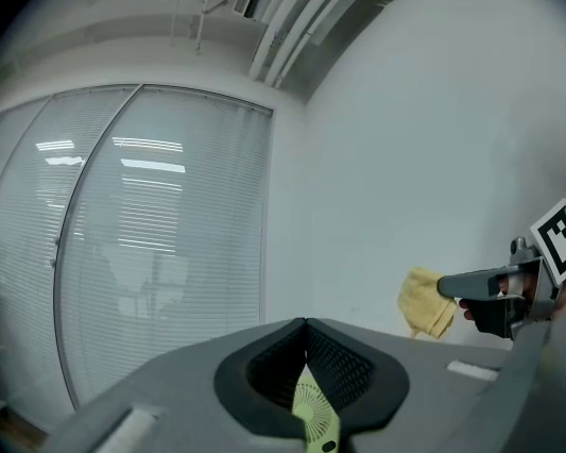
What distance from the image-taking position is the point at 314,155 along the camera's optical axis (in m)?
1.018

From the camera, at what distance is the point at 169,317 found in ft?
1.822

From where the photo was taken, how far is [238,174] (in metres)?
0.899

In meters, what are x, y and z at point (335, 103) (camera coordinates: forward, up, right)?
(0.886, 0.813, 0.313)

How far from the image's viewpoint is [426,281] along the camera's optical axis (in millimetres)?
155

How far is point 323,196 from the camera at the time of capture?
856mm

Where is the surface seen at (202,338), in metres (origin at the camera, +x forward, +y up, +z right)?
(0.570, -0.471, -0.364)

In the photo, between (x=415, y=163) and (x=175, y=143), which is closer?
(x=415, y=163)

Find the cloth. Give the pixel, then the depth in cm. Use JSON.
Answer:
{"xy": [425, 301], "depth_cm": 14.6}

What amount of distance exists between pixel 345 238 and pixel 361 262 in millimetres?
133

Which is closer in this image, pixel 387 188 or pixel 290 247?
pixel 387 188

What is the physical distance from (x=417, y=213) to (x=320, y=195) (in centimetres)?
56.2

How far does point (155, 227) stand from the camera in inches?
25.82

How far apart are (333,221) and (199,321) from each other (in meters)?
0.763

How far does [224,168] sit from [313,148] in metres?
0.603

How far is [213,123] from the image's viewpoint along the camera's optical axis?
956 millimetres

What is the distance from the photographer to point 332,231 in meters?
0.739

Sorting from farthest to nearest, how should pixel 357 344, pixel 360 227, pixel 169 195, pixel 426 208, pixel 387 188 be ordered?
pixel 169 195 → pixel 360 227 → pixel 387 188 → pixel 426 208 → pixel 357 344
